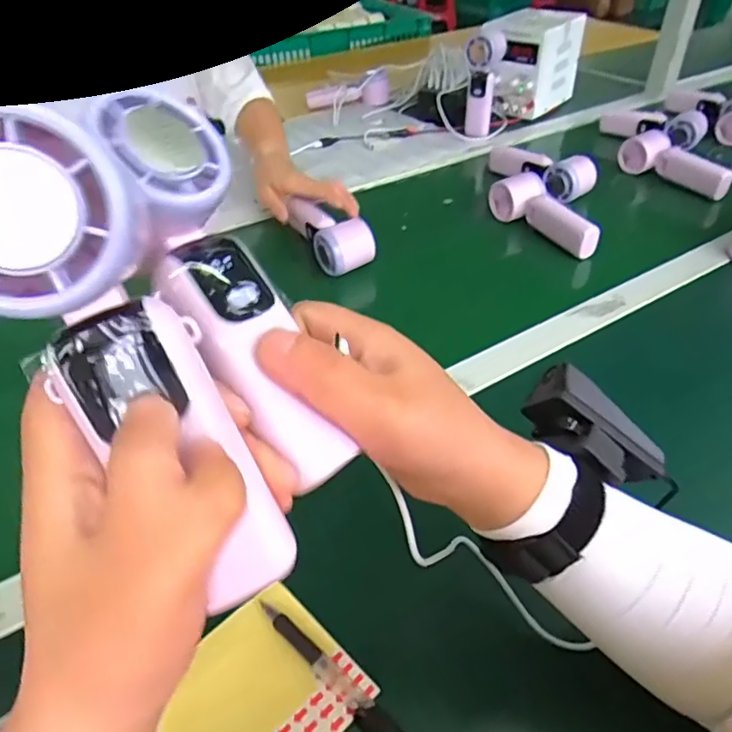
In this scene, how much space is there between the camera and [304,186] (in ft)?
2.44

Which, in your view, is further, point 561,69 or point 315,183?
point 561,69

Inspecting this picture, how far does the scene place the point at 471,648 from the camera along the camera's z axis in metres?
0.43

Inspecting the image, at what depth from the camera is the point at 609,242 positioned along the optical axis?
988 millimetres

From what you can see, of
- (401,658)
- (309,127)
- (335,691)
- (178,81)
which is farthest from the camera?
(309,127)

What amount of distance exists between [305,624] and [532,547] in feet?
0.59

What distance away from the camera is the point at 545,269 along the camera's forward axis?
2.459 feet

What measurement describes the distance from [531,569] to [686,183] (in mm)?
824

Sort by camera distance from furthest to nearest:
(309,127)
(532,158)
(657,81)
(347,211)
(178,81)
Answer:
(657,81)
(309,127)
(178,81)
(532,158)
(347,211)

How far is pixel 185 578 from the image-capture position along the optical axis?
0.519ft

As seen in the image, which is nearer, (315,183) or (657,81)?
(315,183)

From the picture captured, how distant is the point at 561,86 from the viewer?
44.74 inches

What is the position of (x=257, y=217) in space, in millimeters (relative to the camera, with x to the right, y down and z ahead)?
(-154, -211, 819)

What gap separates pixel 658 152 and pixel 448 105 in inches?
14.75

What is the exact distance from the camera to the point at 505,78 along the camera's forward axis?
3.534 ft

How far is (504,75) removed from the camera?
1077 mm

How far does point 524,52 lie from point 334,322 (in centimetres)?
101.2

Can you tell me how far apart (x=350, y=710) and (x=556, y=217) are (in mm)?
599

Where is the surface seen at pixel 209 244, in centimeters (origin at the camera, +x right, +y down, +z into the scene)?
(-6.3, -4.9, 23.3)

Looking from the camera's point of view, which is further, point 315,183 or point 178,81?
point 178,81

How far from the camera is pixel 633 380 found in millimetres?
555

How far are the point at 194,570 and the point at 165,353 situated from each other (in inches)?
2.54

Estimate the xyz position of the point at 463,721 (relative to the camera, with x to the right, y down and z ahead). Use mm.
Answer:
(70, 256, 416)
